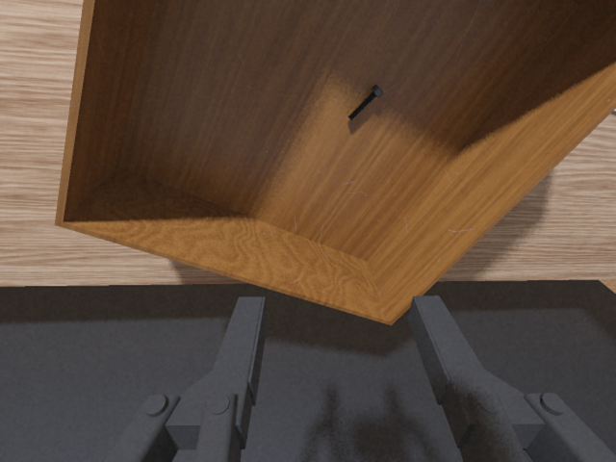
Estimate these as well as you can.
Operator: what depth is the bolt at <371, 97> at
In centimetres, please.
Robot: 21.3 cm.
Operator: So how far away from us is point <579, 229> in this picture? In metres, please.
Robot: 0.324 m.
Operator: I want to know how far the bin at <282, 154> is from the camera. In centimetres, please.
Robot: 23.5 cm.
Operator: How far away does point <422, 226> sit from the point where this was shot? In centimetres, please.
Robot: 25.7 cm.
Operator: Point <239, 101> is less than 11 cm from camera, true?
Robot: No.
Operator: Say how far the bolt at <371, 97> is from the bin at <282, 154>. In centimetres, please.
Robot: 7.6 cm.
